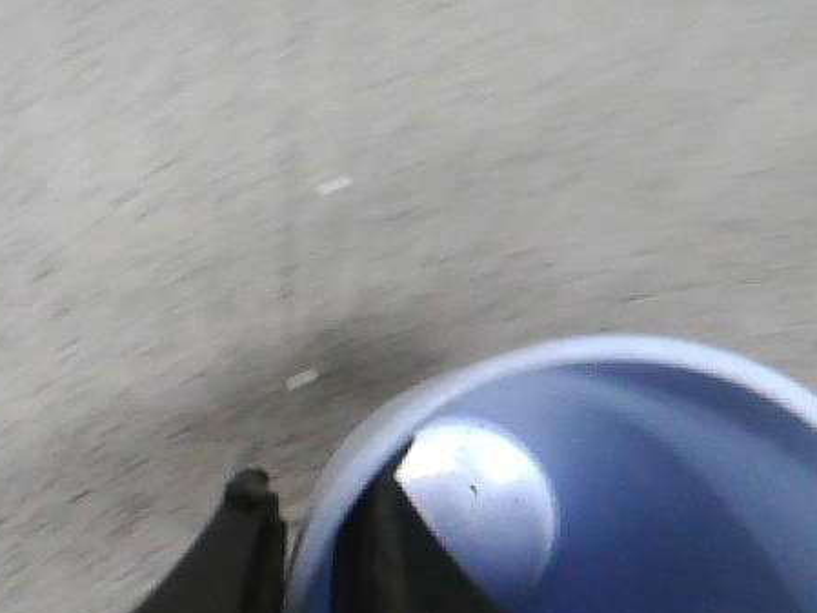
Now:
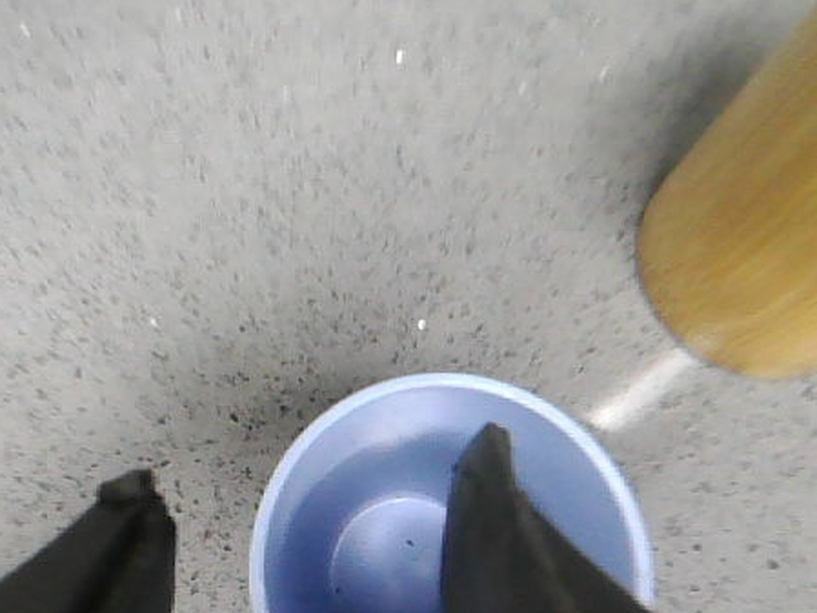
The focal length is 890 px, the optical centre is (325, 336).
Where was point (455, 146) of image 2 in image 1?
out of view
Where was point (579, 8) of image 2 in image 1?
out of view
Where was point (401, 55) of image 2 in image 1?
out of view
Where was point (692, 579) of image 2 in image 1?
out of view
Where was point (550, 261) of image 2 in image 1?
out of view
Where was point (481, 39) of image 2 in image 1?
out of view
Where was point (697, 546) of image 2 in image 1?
out of view
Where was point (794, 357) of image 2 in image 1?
out of view
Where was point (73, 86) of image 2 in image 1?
out of view
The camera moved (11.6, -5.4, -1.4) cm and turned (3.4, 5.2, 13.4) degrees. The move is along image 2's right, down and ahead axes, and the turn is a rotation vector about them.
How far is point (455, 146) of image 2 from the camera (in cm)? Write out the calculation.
Same point in image 1: out of view, so can't triangulate
Depth by eye ≈ 31.4 cm
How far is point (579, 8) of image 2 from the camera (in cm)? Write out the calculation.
Same point in image 1: out of view, so can't triangulate
Depth by eye ≈ 32.8 cm
